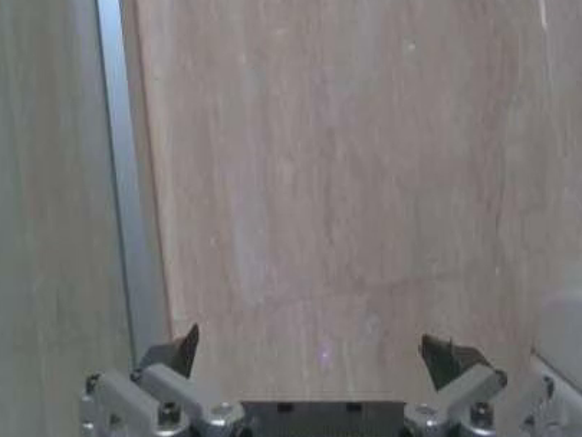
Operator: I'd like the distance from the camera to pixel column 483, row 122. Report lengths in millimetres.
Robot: 486
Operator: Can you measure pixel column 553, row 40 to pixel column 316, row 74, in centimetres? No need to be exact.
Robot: 25
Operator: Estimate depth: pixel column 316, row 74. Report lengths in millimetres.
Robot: 497
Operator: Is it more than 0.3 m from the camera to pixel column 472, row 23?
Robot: yep
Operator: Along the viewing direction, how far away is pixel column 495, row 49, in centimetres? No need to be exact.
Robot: 48
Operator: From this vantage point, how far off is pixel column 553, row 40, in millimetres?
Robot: 481
